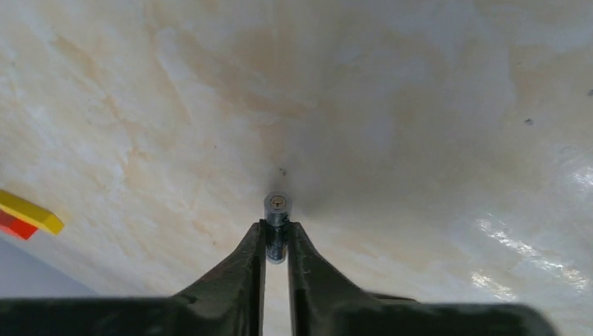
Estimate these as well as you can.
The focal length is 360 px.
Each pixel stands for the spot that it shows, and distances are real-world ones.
Between point <13, 121> and point <314, 209>, what's the distance? Answer: 7.7 inches.
Between point <386, 208> and point <100, 195>, what's the distance? Answer: 8.0 inches.
Between point <406, 196> and point <8, 160>, what's the distance? Answer: 12.0 inches.
What's the z-distance of point <314, 209> from the camera? Answer: 5.8 inches.
How far is point <429, 294> from me, looking through this camera? Answer: 6.2 inches.
Would point <100, 195> be farther from the viewpoint than point <406, 196>? Answer yes or no. Answer: Yes.
Need depth of point <386, 208> from the camera. Answer: 5.0 inches.
